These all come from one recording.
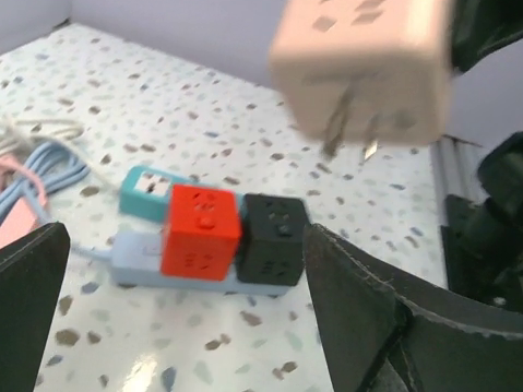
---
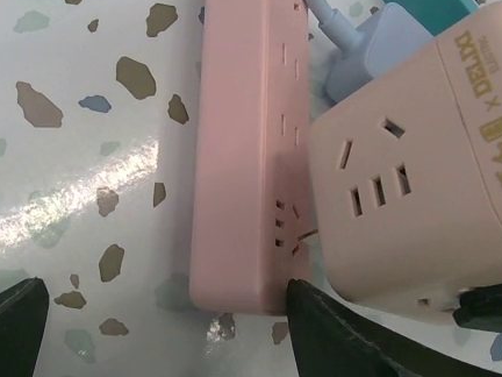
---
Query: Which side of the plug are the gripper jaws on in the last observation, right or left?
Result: Left
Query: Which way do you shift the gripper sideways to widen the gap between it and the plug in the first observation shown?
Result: Left
